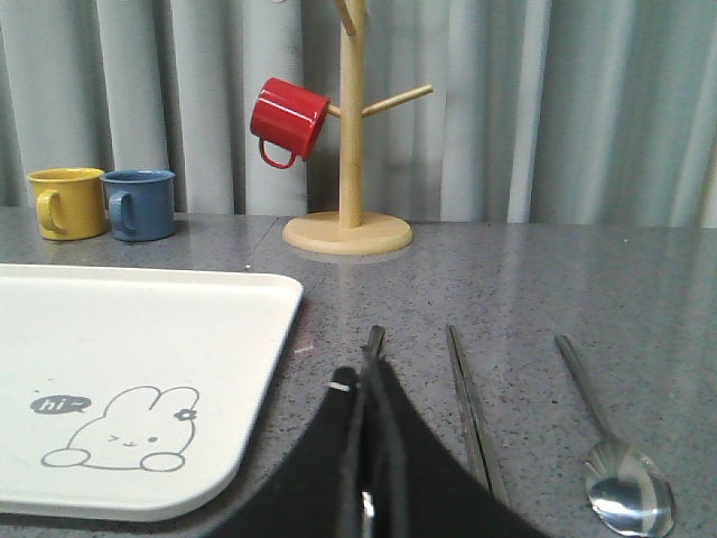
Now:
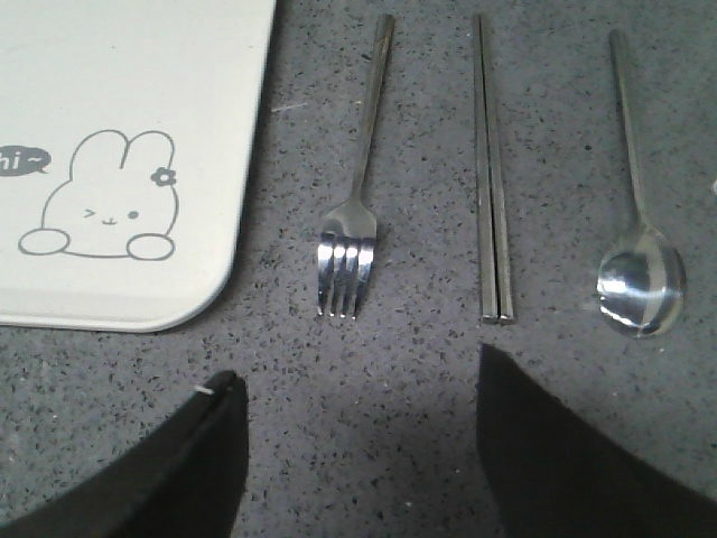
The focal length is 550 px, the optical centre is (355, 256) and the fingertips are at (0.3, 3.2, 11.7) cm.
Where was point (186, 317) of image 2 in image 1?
[181, 512]
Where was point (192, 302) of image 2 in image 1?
[190, 500]
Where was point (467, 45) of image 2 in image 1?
[443, 342]
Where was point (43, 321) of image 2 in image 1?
[43, 514]
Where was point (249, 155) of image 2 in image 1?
[261, 400]
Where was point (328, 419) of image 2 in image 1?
out of view
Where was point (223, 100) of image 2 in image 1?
[245, 369]
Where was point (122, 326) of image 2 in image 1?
[120, 520]
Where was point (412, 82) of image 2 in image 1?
[400, 361]
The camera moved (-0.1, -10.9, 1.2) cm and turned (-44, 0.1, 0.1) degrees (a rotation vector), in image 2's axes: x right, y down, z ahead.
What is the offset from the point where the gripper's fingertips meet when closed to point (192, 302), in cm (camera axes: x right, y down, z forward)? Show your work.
Same point in image 1: (190, 500)
Lens distortion: small
Without the rotation = (190, 500) rotated by (44, -0.1, -0.1) degrees = (193, 55)
Parallax in y = 55 − 302 = -247 px
Pixels from centre = 55 − 256 = -201 px
Depth = (focal length × move down − pixels from centre × move ahead) / parallax = (550 × (-10.9) − (-201) × 1.2) / (-247) = (-5995 − (-241.2)) / (-247) = -5753.8 / (-247) = 23.3 cm
Right of the camera = (x − centre x) × depth / focal length = (192 − 355) × 23.3 / 550 = -6.9 cm
Down from the camera = (y − centre y) × depth / focal length = (302 − 256) × 23.3 / 550 = 1.9 cm
From the fingertips = (right, down, depth) − fingertips = (-6.9, 1.9, 23.3) − (0.3, 3.2, 11.7) = (-7.2, -1.3, 11.6) cm
Would the fingertips close on that exact spot? no
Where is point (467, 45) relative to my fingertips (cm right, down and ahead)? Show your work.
Same point in image 1: (443, 342)
Lens distortion: small
Without the rotation = (443, 342) rotated by (44, -0.1, -0.1) degrees = (460, -131)
Parallax in y = -131 − 45 = -176 px
Pixels from centre = -131 − 256 = -387 px
Depth = (focal length × move down − pixels from centre × move ahead) / parallax = (550 × (-10.9) − (-387) × 1.2) / (-176) = (-5995 − (-464.4)) / (-176) = -5530.6 / (-176) = 31.4 cm
Right of the camera ≈ 6.4 cm
Down from the camera ≈ -11.9 cm
From the fingertips = (right, down, depth) − fingertips = (6.4, -11.9, 31.4) − (0.3, 3.2, 11.7) = (6.1, -15.1, 19.7) cm
Would the fingertips close on that exact spot? no
